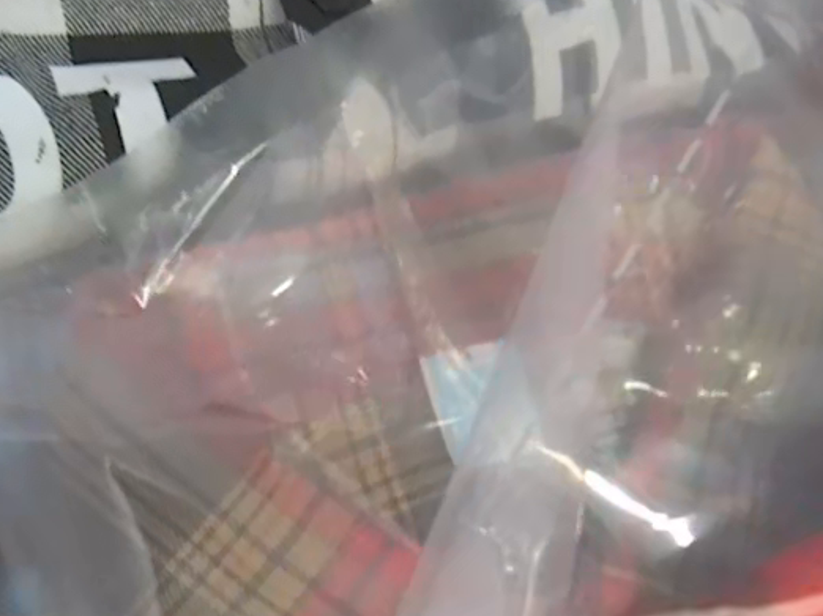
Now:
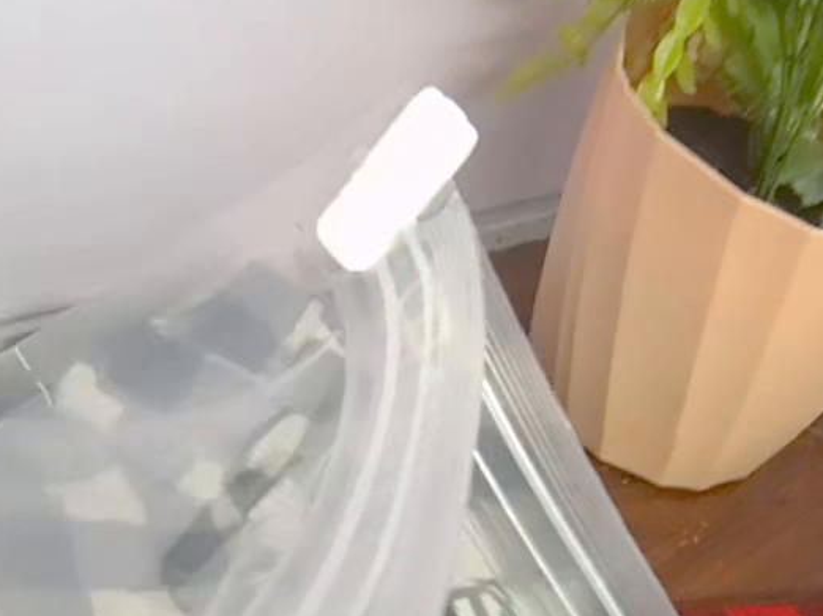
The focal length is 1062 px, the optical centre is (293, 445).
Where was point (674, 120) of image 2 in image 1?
out of view
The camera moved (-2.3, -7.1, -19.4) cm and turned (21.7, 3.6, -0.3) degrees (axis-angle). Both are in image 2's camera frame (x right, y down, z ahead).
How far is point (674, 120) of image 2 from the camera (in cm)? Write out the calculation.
In image 1: out of view, so can't triangulate
Estimated depth ≈ 52.8 cm
